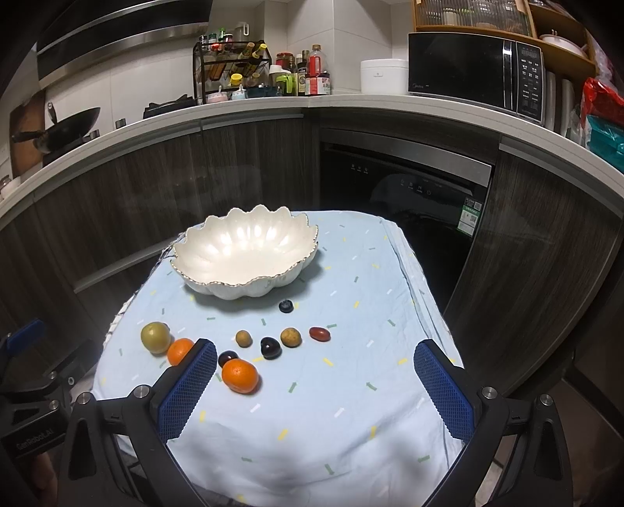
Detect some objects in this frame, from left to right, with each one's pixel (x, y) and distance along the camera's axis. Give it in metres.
- green round fruit: [156, 337], 0.278 m
- blueberry: [226, 356], 0.280 m
- white scalloped bowl: [240, 253], 0.500 m
- blueberry: [271, 348], 0.296 m
- blueberry: [286, 306], 0.370 m
- white rice cooker: [390, 76], 0.645 m

